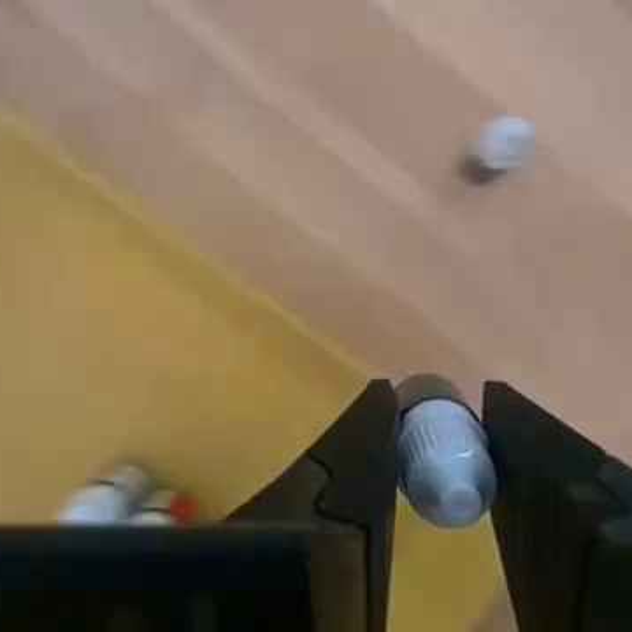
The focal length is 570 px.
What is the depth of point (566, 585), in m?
0.071
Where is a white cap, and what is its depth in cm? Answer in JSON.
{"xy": [448, 481], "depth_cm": 8.2}
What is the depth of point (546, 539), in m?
0.076
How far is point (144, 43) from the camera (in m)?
0.226
